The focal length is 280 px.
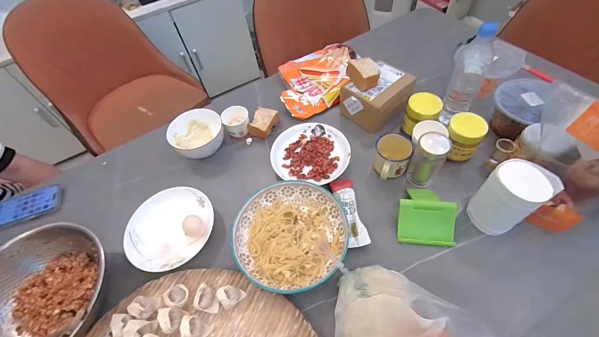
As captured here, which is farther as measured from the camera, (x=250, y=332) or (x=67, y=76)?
(x=67, y=76)

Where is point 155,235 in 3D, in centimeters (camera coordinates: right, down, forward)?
(-28.9, 13.5, 57.2)

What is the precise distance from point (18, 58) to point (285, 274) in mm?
1357

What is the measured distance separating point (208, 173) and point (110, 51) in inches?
53.53

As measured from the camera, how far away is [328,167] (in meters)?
0.63

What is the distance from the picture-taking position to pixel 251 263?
519mm

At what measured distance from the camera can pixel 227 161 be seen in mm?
705

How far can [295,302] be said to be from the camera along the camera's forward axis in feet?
1.59

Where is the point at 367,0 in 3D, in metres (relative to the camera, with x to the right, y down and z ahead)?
(0.485, -1.202, 2.030)

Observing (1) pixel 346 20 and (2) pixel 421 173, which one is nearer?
(2) pixel 421 173

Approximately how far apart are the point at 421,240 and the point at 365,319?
0.19 m

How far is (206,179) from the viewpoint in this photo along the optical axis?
2.240 feet

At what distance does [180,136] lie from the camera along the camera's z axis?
699 mm

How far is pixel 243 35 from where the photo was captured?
181.0 cm

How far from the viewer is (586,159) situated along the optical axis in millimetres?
458

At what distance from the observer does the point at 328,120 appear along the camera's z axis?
0.76 m

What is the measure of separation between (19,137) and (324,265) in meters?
1.74

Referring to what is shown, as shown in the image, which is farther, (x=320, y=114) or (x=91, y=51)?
(x=91, y=51)

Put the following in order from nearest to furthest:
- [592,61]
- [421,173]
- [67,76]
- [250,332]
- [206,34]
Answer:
[250,332], [421,173], [592,61], [67,76], [206,34]

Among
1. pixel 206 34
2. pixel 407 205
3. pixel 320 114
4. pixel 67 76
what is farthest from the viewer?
pixel 206 34

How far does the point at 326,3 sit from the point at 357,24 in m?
0.16

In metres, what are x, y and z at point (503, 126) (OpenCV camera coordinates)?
(0.452, -0.093, 0.629)

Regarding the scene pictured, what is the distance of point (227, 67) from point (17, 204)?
145.1 cm
